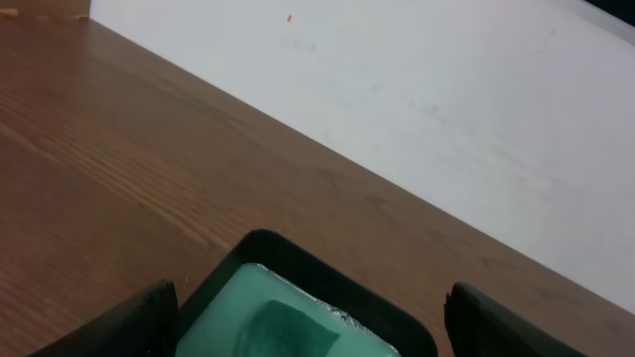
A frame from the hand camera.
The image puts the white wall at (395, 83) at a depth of 559 mm.
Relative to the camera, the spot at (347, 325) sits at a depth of 308 mm.
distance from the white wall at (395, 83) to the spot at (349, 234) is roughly 269 mm
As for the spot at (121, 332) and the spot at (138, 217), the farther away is the spot at (138, 217).
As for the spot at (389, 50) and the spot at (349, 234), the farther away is the spot at (389, 50).
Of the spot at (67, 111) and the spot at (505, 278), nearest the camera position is the spot at (67, 111).
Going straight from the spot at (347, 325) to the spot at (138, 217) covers 214 mm.
